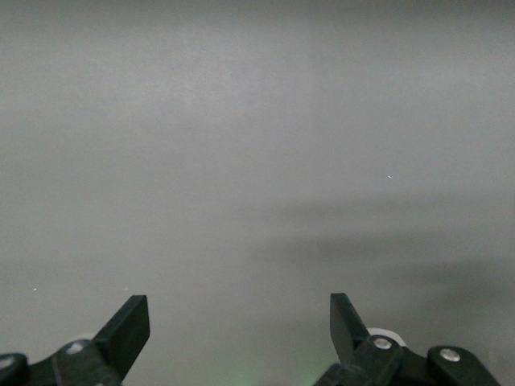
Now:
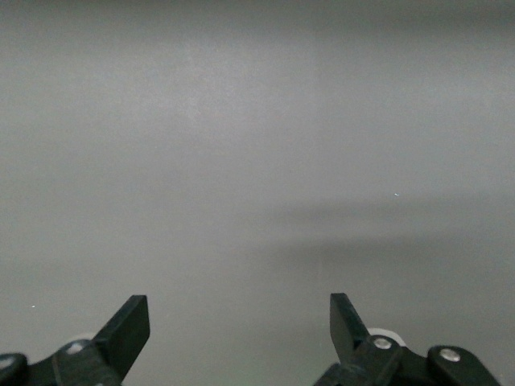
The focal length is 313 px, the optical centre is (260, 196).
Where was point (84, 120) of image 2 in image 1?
[81, 104]
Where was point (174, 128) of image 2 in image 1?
[170, 112]
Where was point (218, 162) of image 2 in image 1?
[214, 145]
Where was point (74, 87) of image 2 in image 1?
[71, 71]
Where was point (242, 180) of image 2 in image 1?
[238, 163]
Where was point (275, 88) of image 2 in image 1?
[270, 71]
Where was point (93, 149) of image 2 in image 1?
[91, 133]
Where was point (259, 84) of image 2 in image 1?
[254, 68]
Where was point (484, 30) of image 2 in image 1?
[477, 13]
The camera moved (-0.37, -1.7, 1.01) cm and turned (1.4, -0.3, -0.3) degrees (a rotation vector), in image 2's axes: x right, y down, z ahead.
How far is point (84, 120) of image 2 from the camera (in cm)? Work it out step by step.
Match in image 1: (81, 104)
Lens distortion: small
Without the rotation = (81, 104) rotated by (-1.4, 0.3, 0.3) degrees = (85, 112)
Disparity in y = 112 - 120 = -8 px, too small to triangulate
Depth by eye ≈ 53.9 cm
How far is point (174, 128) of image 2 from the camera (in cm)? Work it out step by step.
Match in image 1: (170, 112)
Lens distortion: small
Without the rotation = (170, 112) rotated by (-1.4, 0.3, 0.3) degrees = (173, 120)
Disparity in y = 120 - 128 = -8 px, too small to triangulate
Depth by eye ≈ 53.8 cm
